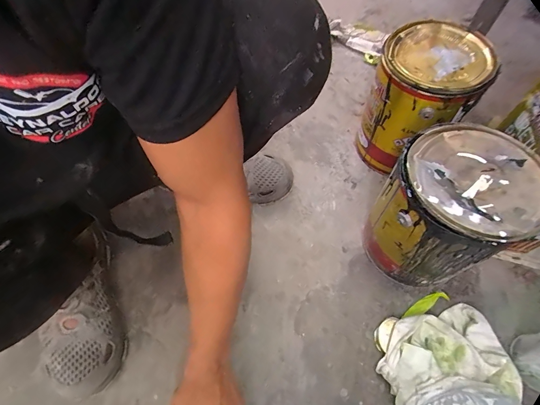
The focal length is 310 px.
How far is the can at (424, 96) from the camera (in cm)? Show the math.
Opposite edges: (483, 35), (360, 157)
Physical span ~ 29.4 cm
Apparent span = sqrt((483 - 360)**2 + (157 - 35)**2) = 173 px
Distance = focal length * physical span / apparent span = 310 * 29.4 / 173 = 52.7 cm
